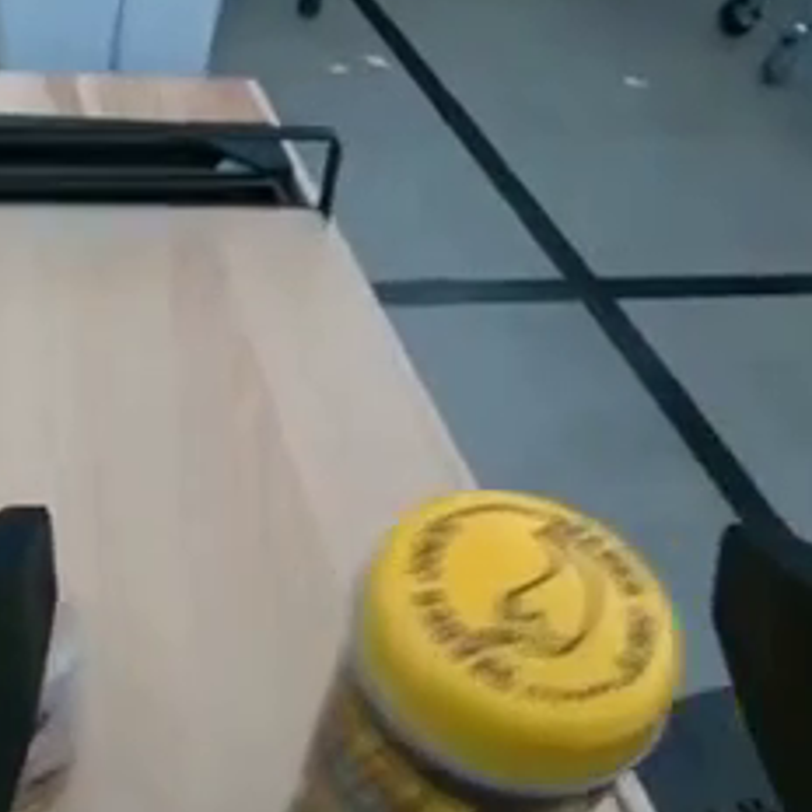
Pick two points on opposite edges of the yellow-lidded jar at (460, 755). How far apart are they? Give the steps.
Physical size ≈ 4.3 cm
Edges: (327, 711), (592, 800)
Size in the image = √((592 - 327)² + (800 - 711)²) = 280 px
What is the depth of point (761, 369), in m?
1.99
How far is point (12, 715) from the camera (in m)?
0.09
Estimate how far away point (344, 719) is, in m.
0.18
